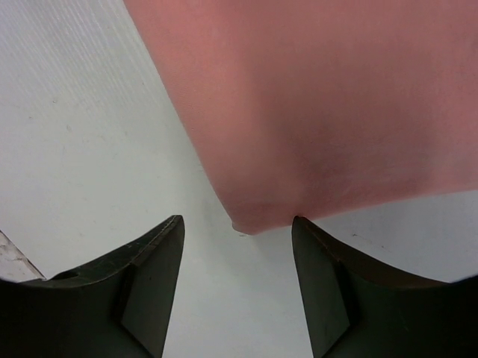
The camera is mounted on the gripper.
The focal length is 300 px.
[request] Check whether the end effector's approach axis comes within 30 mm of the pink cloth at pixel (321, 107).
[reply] no
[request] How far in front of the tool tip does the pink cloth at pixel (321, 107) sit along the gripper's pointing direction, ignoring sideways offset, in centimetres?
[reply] 3.0
